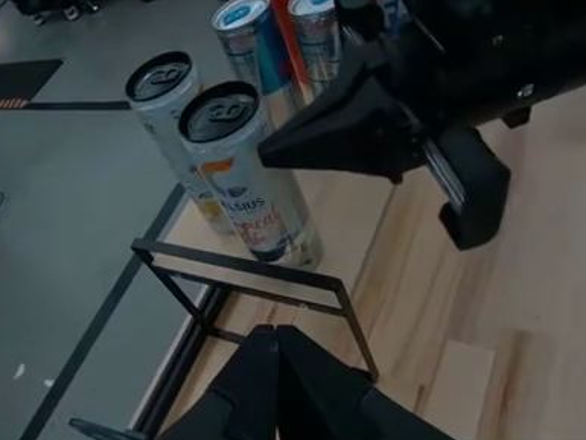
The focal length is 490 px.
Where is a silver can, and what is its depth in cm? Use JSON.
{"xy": [163, 86], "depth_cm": 34.6}
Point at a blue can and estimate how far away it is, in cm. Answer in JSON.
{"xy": [245, 22], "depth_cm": 39.8}
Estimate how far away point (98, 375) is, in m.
1.682
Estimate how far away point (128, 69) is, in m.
2.897
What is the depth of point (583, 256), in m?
0.466
